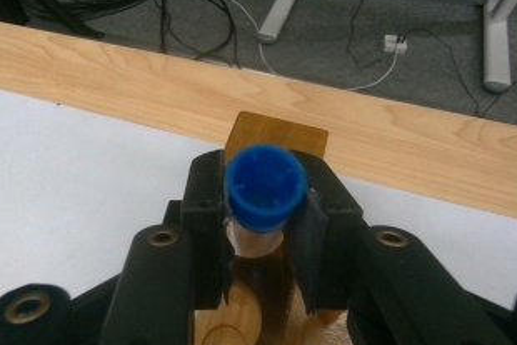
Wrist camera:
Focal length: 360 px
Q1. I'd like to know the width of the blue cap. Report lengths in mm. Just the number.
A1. 19

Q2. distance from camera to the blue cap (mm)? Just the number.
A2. 86

